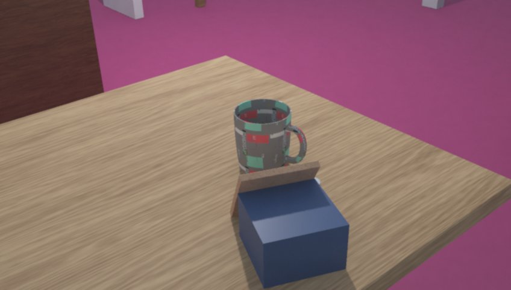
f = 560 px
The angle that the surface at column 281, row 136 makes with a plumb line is 1 deg.
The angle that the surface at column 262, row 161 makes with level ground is 85 deg.
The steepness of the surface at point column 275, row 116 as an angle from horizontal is 89 deg.
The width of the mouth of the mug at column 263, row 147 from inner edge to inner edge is 80mm.
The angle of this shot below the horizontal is 30 deg.
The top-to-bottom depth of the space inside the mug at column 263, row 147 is 85mm.
